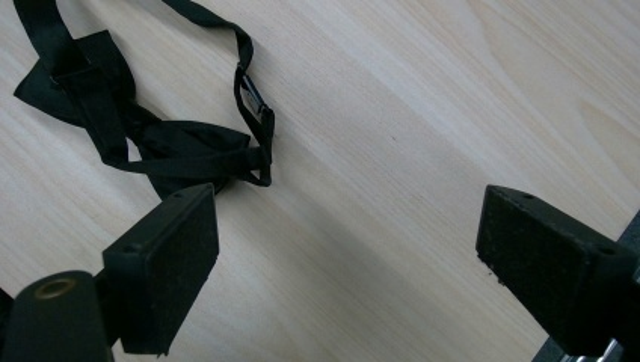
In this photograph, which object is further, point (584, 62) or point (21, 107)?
point (584, 62)

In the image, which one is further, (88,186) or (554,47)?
(554,47)

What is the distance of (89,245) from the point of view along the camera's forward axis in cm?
15.2

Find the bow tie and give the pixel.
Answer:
[174, 142]

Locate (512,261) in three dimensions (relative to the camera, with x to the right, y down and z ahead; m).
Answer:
(0.049, 0.021, 0.083)

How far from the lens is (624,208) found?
0.172 meters

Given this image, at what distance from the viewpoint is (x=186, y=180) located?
0.138 m

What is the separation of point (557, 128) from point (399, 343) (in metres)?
0.139

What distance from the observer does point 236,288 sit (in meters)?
0.155

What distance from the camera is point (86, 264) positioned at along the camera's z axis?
0.151 metres

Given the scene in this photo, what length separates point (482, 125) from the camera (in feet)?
0.557

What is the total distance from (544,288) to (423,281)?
9.3 centimetres

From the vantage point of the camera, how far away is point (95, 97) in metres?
0.132

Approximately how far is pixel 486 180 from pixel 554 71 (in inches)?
2.82

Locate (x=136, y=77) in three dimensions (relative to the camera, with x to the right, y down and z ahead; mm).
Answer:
(-89, -50, 159)

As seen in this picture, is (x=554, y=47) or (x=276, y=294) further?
(x=554, y=47)

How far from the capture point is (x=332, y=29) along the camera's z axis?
0.552 ft

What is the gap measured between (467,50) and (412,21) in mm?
33
